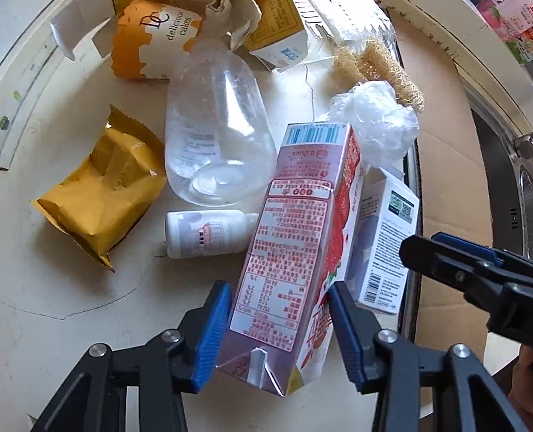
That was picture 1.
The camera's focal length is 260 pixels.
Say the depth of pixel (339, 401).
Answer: 17.1 centimeters
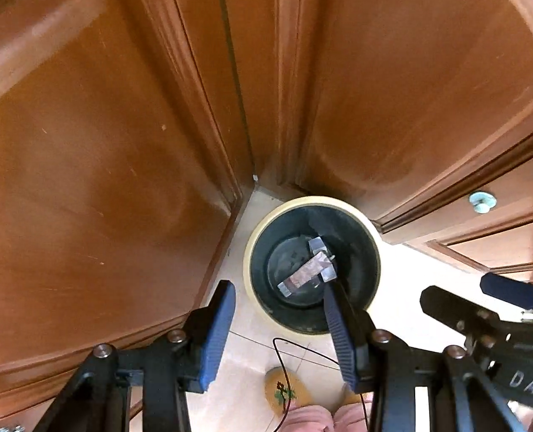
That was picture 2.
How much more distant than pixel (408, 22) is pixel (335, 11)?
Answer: 2.1 centimeters
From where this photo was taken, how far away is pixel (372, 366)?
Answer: 6.6 centimeters
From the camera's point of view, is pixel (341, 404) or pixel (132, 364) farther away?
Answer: pixel (341, 404)
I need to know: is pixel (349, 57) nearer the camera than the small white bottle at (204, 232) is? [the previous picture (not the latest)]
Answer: no
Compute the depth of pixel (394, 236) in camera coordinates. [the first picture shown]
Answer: 18.6 centimeters
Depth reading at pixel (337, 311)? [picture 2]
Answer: 9.9 centimeters
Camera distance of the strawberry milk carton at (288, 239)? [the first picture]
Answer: 12.1 centimeters
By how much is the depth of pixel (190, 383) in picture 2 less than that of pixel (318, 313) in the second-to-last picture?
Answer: 4.4 centimeters
